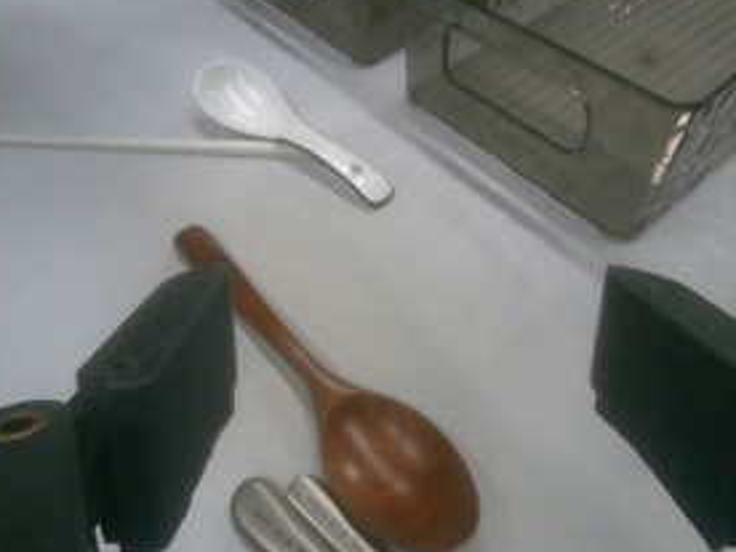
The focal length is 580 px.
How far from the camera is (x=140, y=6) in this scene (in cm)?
40.6

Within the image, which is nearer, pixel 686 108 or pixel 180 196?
pixel 686 108

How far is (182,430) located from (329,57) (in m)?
0.323

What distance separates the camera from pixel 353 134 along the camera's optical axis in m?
0.316

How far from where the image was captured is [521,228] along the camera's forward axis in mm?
271

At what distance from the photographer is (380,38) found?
1.123 ft

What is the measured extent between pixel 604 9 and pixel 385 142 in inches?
7.24

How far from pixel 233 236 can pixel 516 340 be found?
13.9 centimetres

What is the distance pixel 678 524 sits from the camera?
194 millimetres

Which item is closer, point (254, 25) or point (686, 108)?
point (686, 108)

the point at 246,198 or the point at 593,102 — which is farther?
the point at 246,198

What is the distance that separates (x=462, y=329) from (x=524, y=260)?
4.6cm

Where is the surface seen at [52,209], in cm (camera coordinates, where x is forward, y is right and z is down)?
(29.6, -16.3, -3.5)

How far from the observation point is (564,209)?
0.276 metres

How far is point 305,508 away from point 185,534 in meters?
0.042

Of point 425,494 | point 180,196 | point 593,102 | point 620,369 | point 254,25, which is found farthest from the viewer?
point 254,25

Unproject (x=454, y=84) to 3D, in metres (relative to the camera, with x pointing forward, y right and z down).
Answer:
(0.288, 0.043, -0.096)

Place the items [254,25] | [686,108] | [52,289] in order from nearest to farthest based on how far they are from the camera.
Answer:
[686,108] → [52,289] → [254,25]

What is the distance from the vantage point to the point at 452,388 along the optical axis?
8.92 inches

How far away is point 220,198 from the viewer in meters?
0.293

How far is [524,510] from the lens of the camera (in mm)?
199

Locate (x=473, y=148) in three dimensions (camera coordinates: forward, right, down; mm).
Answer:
(304, 55, -68)

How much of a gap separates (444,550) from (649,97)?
0.169m
